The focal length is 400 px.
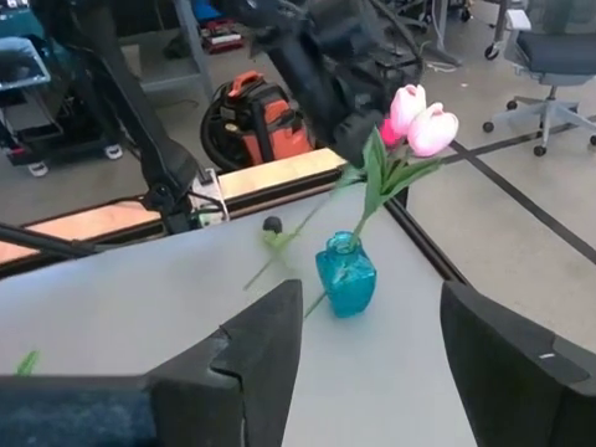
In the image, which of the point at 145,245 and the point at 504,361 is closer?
the point at 504,361

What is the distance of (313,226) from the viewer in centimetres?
71.7

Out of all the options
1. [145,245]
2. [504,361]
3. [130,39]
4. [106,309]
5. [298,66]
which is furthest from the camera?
[130,39]

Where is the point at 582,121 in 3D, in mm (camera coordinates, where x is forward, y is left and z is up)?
(2299, -1748, 630)

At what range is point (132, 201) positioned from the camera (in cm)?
84.2

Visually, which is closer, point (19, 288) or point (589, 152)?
point (19, 288)

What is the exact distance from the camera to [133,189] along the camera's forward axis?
7.804ft

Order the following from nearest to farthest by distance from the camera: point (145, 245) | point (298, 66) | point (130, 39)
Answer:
1. point (298, 66)
2. point (145, 245)
3. point (130, 39)

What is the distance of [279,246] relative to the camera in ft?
2.25

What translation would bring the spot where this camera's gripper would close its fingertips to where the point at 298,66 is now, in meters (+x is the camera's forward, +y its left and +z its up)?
(0.355, 0.019, 0.199)

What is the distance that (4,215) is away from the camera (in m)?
2.31

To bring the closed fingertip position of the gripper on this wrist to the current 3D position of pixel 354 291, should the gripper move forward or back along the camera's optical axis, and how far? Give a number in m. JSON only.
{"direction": "forward", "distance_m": 0.417}

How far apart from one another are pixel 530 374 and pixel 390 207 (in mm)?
679

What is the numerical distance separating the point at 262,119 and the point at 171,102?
65.93 inches

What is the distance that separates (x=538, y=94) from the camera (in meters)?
2.79

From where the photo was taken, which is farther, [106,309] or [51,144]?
[51,144]

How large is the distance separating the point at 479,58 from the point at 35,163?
11.418 ft

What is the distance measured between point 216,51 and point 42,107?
1.79 metres

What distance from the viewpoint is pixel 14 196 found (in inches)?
95.94

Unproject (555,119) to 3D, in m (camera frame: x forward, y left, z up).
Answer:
(2.417, -1.648, 0.664)

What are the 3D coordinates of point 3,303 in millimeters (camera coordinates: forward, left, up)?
(666, 456, -125)

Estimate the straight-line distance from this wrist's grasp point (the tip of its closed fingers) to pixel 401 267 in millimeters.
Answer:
544

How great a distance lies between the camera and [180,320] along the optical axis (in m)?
0.60

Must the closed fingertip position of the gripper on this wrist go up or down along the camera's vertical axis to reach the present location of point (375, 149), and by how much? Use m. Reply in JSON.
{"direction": "up", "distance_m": 0.094}

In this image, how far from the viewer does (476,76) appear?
3.17 metres

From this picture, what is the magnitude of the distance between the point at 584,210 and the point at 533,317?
782 mm

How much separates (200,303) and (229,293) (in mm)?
44
